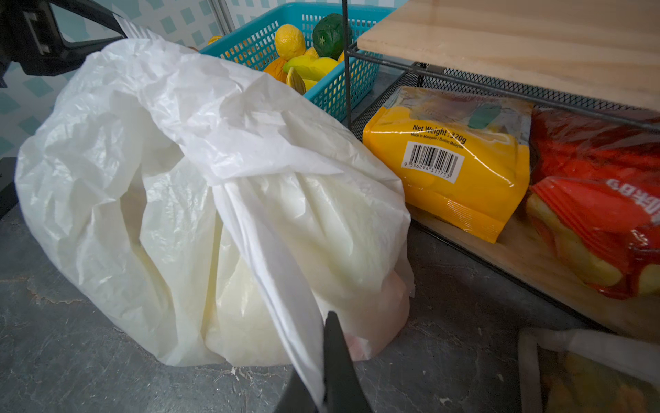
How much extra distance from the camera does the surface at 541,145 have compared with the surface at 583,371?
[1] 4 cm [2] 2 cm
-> 1
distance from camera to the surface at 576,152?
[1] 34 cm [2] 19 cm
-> 2
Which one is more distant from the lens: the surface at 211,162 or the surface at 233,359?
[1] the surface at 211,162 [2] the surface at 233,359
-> 2
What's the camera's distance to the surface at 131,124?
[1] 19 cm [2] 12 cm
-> 2
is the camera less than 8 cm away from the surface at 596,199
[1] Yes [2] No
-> 2
